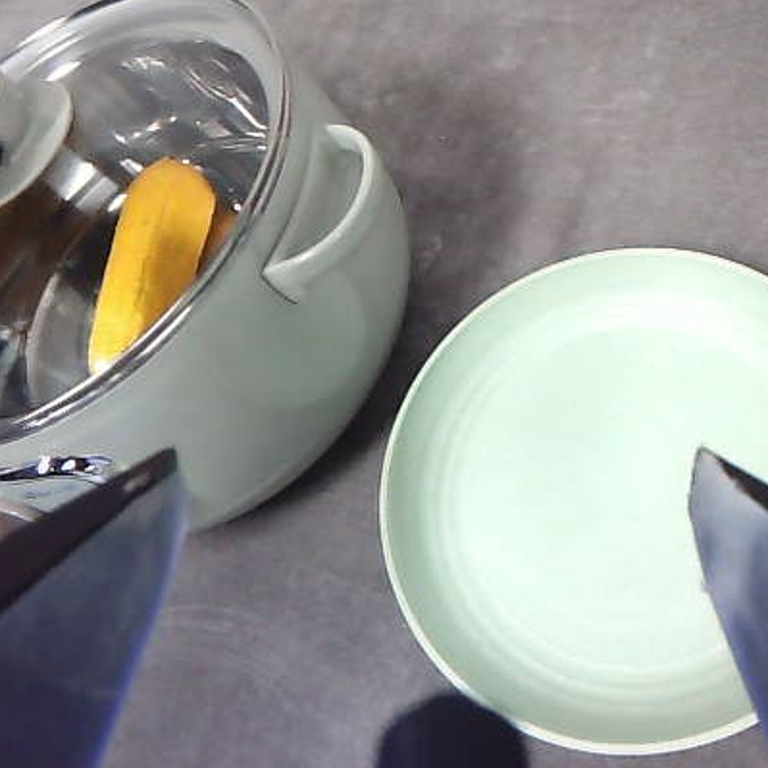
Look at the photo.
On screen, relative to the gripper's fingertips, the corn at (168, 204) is higher.
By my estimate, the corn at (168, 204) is 44 centimetres from the camera.
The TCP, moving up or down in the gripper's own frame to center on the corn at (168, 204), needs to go 4 centimetres down.
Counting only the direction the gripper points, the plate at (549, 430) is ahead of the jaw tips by 22 centimetres.
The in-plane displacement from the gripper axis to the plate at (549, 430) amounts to 5 centimetres right and 12 centimetres down.
